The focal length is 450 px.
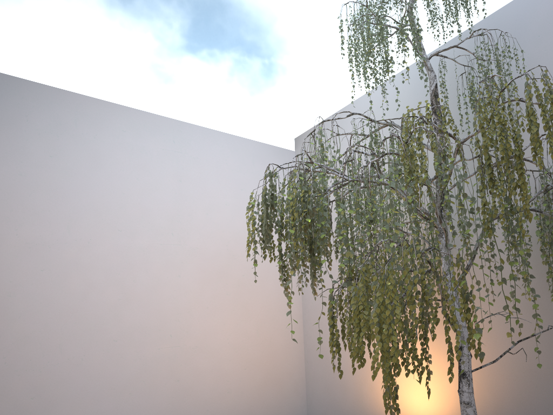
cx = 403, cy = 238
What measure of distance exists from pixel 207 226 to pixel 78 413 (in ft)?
5.75

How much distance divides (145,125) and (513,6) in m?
3.24

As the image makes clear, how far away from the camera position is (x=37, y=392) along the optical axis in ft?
10.2

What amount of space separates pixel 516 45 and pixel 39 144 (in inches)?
143

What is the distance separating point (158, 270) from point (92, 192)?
792 millimetres

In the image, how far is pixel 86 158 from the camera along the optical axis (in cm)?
362

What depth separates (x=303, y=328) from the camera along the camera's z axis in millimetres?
4773

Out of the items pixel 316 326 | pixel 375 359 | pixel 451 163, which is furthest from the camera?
pixel 316 326

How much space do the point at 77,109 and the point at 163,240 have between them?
48.4 inches

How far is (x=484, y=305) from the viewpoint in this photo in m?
3.33

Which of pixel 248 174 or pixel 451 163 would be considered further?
pixel 248 174

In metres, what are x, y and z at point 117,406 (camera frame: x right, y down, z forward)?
(-2.13, 1.26, 3.41)

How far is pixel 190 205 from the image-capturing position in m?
4.16

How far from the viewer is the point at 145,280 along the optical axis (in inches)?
147

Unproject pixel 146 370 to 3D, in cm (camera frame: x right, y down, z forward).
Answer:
(-203, 105, 361)

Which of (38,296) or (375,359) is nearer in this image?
(375,359)

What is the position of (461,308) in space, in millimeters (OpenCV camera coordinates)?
(237, 286, 1840)

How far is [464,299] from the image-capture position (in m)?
1.85

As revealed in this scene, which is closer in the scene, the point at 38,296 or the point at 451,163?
the point at 451,163

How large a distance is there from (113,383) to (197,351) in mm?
652

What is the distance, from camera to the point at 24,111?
338 centimetres

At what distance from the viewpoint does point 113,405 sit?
134 inches

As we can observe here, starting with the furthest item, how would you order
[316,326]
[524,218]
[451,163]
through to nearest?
[316,326]
[524,218]
[451,163]
